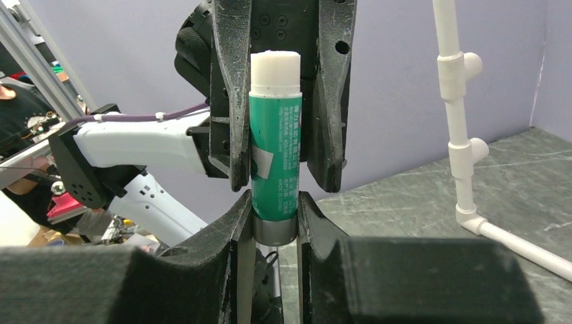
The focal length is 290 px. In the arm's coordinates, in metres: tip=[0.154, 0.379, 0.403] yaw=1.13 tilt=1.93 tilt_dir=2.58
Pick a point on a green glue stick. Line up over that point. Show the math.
Green glue stick: at (274, 64)
Spot straight below the gripper: (280, 197)
Error right in the picture ≈ 0.021 m (as if seen from straight overhead; perspective puts the point's pixel left of the landing spot)
Error up in the picture ≈ -0.020 m (as if seen from straight overhead; perspective puts the point's pixel above the landing spot)
Picture right, in the arm's axes = (cos(yaw), sin(yaw)) = (cos(1.13), sin(1.13)) = (0.427, 0.904)
Picture up, in the arm's axes = (-sin(yaw), cos(yaw)) = (-0.904, 0.427)
Move = error right × picture right + error up × picture up = 0.021 × (0.427, 0.904) + (-0.020) × (-0.904, 0.427) = (0.027, 0.010) m
New position = tip + move = (0.154, 0.379) + (0.027, 0.010) = (0.181, 0.389) m
Distance to move = √(0.027² + 0.010²) = 0.029 m
Lined up before moving (within 0.02 m)? 0.029 ≥ 0.02, so no
